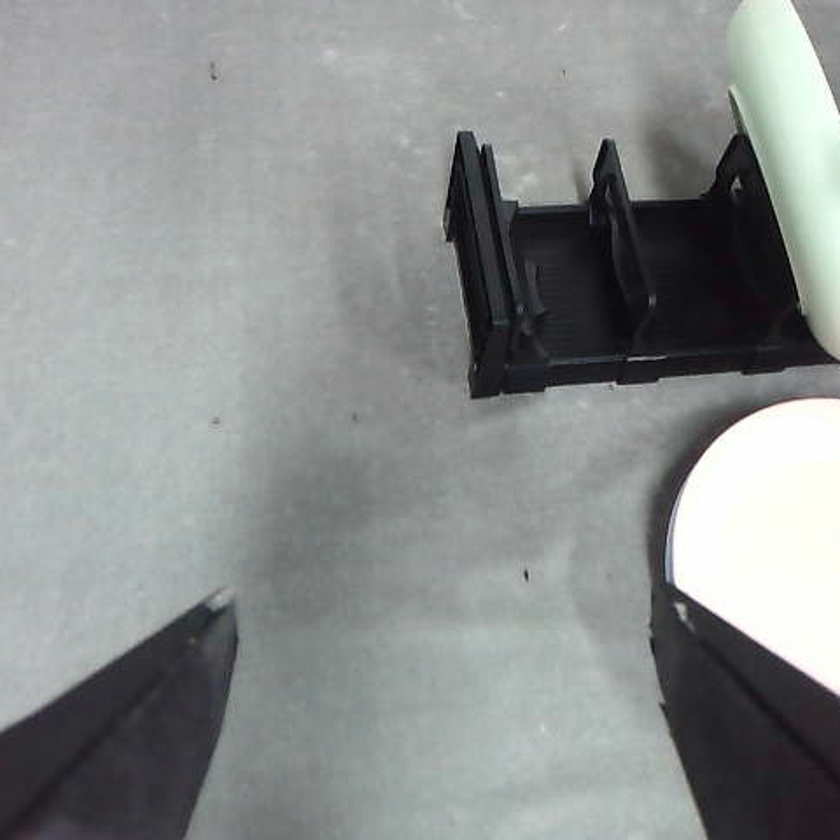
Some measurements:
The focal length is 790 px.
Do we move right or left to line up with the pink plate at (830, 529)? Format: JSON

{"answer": "right"}

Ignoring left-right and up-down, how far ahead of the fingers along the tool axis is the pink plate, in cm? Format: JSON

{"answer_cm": 27.2}

